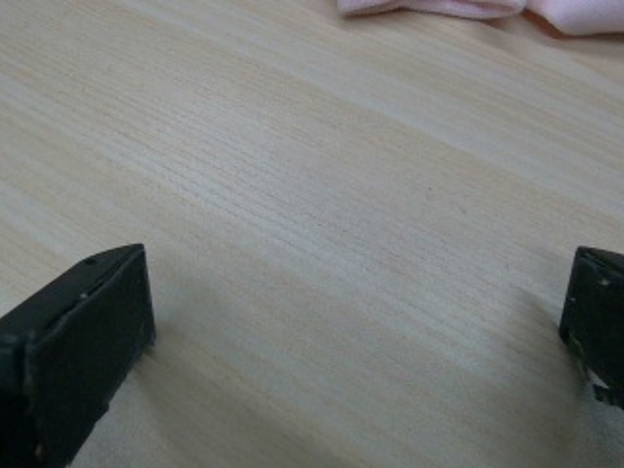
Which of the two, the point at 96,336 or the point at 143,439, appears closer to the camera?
the point at 96,336

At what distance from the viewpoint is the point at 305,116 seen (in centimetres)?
12.6

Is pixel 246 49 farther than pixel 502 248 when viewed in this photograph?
Yes

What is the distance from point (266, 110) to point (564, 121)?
8.8cm

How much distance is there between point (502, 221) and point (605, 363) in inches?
1.75

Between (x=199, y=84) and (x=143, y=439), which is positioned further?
(x=199, y=84)

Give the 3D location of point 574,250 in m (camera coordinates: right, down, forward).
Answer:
(0.066, 0.004, 0.105)

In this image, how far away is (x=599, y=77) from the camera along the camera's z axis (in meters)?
0.131

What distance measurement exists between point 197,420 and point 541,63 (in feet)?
0.469

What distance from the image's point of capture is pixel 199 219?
11.1 cm

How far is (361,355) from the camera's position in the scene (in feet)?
0.310

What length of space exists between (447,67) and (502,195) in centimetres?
4.9

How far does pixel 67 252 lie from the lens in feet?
0.351

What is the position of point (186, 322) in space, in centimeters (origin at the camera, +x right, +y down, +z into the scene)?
(-2.9, 2.1, 9.8)

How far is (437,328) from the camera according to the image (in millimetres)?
97

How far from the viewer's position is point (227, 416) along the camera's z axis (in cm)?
8.9

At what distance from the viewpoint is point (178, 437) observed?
0.288ft
